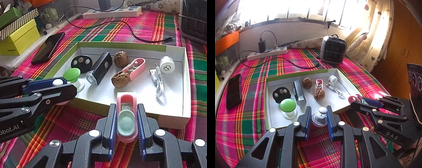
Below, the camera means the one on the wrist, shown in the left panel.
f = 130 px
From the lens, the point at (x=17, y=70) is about 14.5 inches away.
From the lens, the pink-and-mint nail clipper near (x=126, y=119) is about 4.0 inches away.
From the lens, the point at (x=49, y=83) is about 6.0 inches away.
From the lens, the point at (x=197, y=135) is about 5.1 inches away.
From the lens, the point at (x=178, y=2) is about 14.2 inches away.
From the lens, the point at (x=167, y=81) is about 7.9 inches away.
